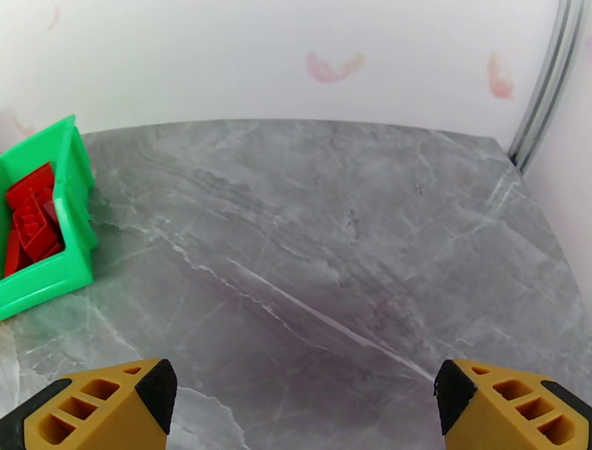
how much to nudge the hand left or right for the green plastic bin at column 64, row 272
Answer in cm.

17.1 cm to the left

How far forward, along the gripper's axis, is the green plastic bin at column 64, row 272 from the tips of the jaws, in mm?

About 76 mm

